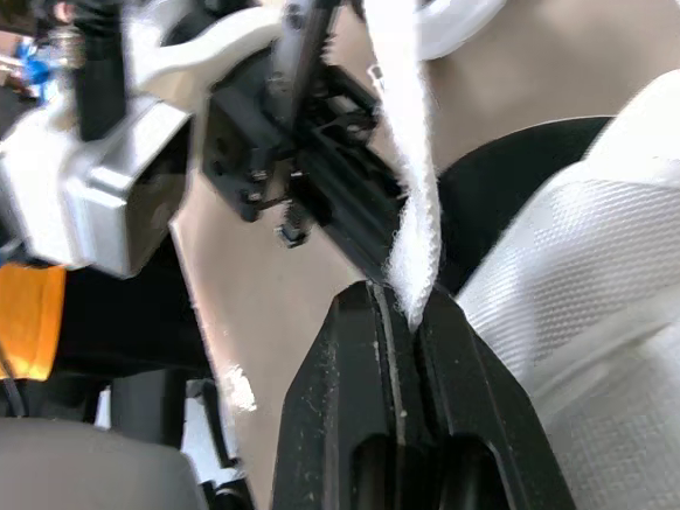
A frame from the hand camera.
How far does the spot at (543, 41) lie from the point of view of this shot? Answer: I'd estimate 15.8 cm.
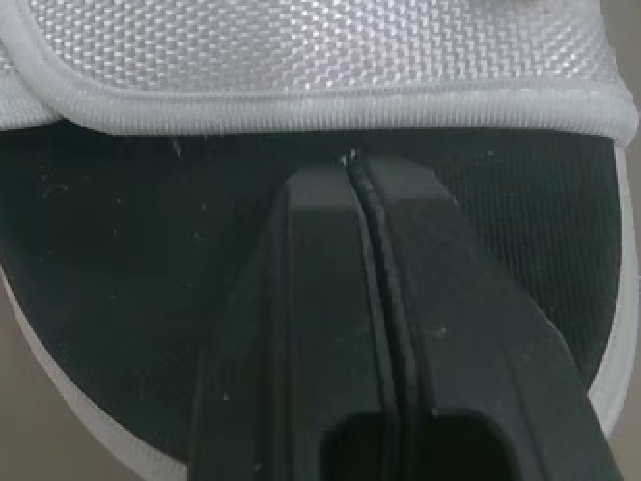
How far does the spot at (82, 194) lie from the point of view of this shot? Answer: I'd estimate 11.2 cm.
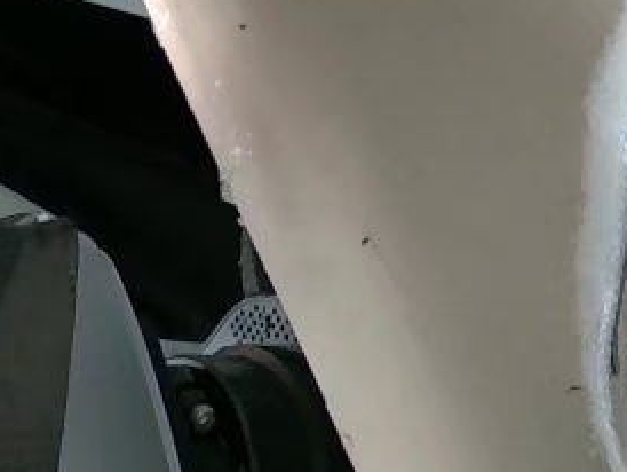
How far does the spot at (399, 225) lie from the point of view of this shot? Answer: I'd estimate 15.0 cm.
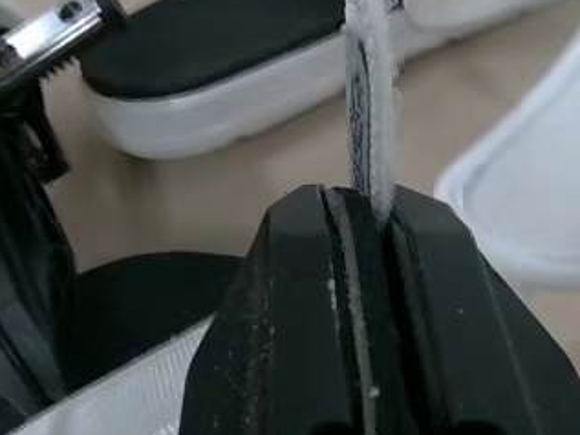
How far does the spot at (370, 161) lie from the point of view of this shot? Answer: I'd estimate 8.7 cm.
